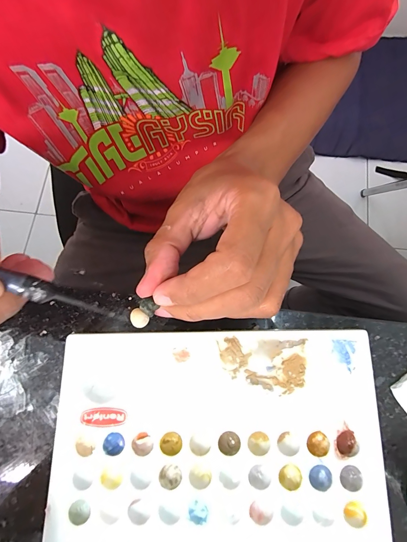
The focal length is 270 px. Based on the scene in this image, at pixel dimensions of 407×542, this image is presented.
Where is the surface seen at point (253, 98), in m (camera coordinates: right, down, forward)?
(0.047, -0.162, 0.240)

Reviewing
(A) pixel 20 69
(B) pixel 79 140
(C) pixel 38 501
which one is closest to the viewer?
(C) pixel 38 501

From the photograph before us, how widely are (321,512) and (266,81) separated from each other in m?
0.289

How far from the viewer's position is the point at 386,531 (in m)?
0.116

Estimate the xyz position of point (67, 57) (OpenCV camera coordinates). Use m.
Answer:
(-0.091, -0.146, 0.183)

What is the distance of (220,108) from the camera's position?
0.248m

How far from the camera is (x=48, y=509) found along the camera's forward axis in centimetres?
13.6

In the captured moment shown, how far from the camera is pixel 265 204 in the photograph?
0.404 ft

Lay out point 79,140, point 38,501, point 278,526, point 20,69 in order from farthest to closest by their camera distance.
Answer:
point 79,140
point 20,69
point 38,501
point 278,526

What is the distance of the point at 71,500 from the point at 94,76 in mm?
259

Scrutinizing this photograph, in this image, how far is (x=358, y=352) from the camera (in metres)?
0.130

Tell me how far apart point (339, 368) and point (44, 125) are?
11.29 inches

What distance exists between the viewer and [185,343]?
0.142 metres

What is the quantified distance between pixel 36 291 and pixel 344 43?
317 millimetres

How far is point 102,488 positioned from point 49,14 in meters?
0.252

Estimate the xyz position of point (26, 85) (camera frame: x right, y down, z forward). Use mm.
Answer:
(-133, -142, 208)

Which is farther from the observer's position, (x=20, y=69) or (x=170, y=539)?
(x=20, y=69)

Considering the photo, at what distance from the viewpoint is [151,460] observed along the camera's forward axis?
13.5 cm

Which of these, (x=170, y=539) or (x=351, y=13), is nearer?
(x=170, y=539)

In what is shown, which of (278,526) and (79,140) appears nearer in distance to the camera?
(278,526)

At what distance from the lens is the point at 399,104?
0.983m

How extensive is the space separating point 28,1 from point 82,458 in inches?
9.51

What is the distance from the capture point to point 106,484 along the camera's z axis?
13.6cm
